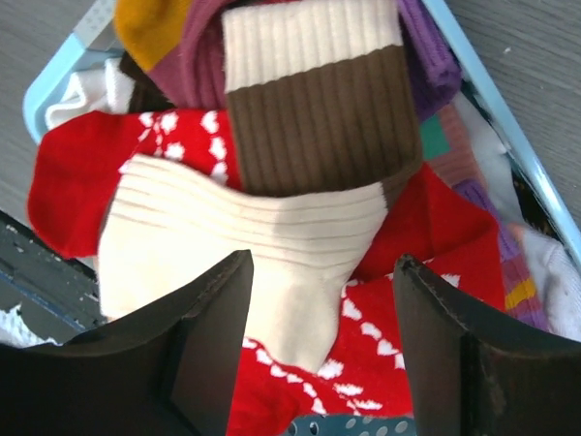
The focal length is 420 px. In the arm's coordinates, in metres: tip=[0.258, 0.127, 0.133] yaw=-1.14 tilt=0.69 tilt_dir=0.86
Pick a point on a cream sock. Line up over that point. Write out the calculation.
Cream sock: at (183, 220)
Spot straight below the gripper: (333, 244)
Gap right in the picture ≈ -0.073 m
Gap up in the picture ≈ 0.002 m
Picture right, in the arm's axes = (cos(yaw), sin(yaw)) = (cos(-1.14), sin(-1.14)) = (0.418, -0.909)
Picture up, in the arm's axes = (-sin(yaw), cos(yaw)) = (0.909, 0.418)
Move = gap right * picture right + gap up * picture up = -0.073 * (0.418, -0.909) + 0.002 * (0.909, 0.418) = (-0.029, 0.067) m
Target = tip + move = (0.258, 0.127) + (-0.029, 0.067) = (0.229, 0.194) m
Length of the move = sqrt((-0.029)^2 + 0.067^2) = 0.073 m
Lined up already (within 0.02 m)? 0.073 >= 0.02, so no
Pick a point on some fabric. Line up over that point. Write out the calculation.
Fabric: at (86, 149)
Spot straight below the gripper: (333, 244)
Gap right in the picture ≈ -0.146 m
Gap up in the picture ≈ 0.029 m
Picture right, in the arm's axes = (cos(yaw), sin(yaw)) = (cos(-1.14), sin(-1.14)) = (0.418, -0.909)
Picture up, in the arm's axes = (-sin(yaw), cos(yaw)) = (0.909, 0.418)
Move = gap right * picture right + gap up * picture up = -0.146 * (0.418, -0.909) + 0.029 * (0.909, 0.418) = (-0.035, 0.145) m
Target = tip + move = (0.258, 0.127) + (-0.035, 0.145) = (0.223, 0.272) m
Length of the move = sqrt((-0.035)^2 + 0.145^2) = 0.149 m
Lined up already (within 0.02 m)? 0.149 >= 0.02, so no
